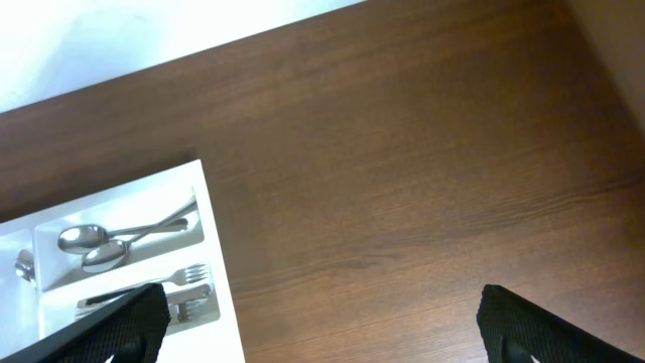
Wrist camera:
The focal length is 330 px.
More than 44 inches between the camera and the spot at x=174, y=105? Write 1 for yes and 0 for no.

0

Compute the norm of the vector from the spot at x=296, y=190 to the spot at x=384, y=320. Tell me briefly.

My estimate is 8.5 inches.

The spot at x=359, y=216 to the spot at x=488, y=266, how far? Tell me briefly.

Approximately 7.3 inches.

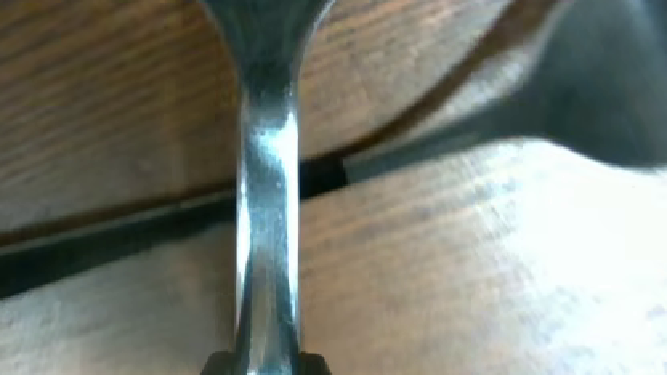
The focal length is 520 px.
More than 2 inches between the camera and the spot at x=496, y=7? Write 1 for yes and 0 for no.

1

Compute the norm of the vector from the spot at x=127, y=332 to the spot at x=20, y=173. Tell me briefly.

My estimate is 1.4 inches.

The spot at x=310, y=204 to the spot at x=137, y=218, how far? Tell me briefly.

Approximately 1.1 inches.

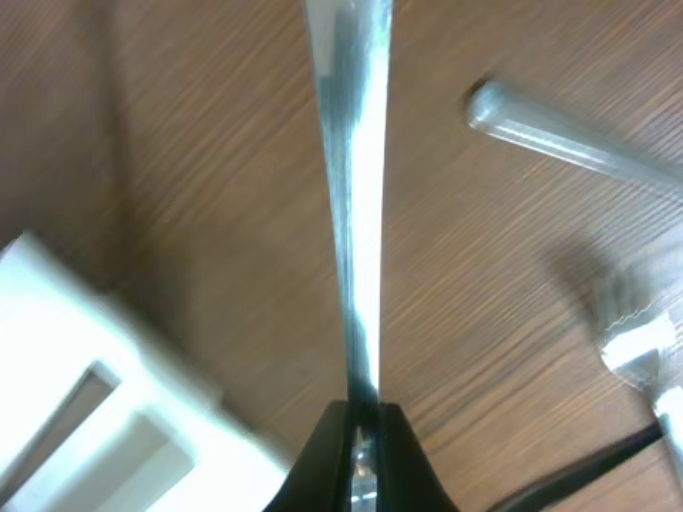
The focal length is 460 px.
More than 20 inches between the camera and the spot at x=470, y=489? Write 1 for yes and 0 for no.

0

Compute the norm of the vector from the spot at x=73, y=135 to the spot at x=100, y=374. Tell me briefly.

My estimate is 4.8 inches.

The spot at x=431, y=184 to the spot at x=612, y=344, how far? Tell me briefly.

Approximately 4.5 inches.

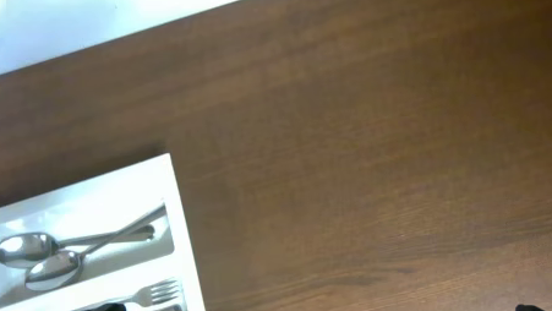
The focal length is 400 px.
More than 8 inches between the camera and the spot at x=186, y=301? Write 1 for yes and 0 for no.

1

Compute the norm of the vector from the spot at x=124, y=88 to the spot at x=329, y=260. Tell me briefly.

My estimate is 14.4 inches.

The spot at x=32, y=33 to the spot at x=39, y=27, how far? Tell me briefly.

Approximately 0.6 inches.

